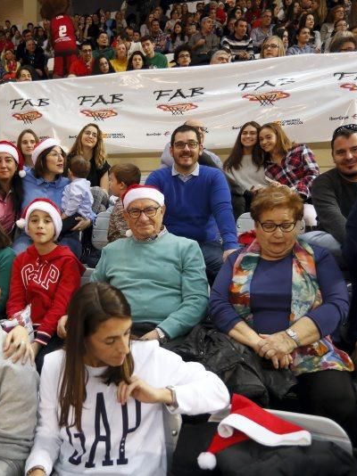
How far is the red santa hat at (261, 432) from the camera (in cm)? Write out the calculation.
Opposite edges: (230, 400), (311, 443)
Actual size ≈ 26.5 cm
Apparent size = √((311 - 230)² + (443 - 400)²) = 92 px
Focal length ≈ 500 px
Distance from the camera = focal length · actual size / apparent size = 500 · 26.5 / 92 = 144.0 cm
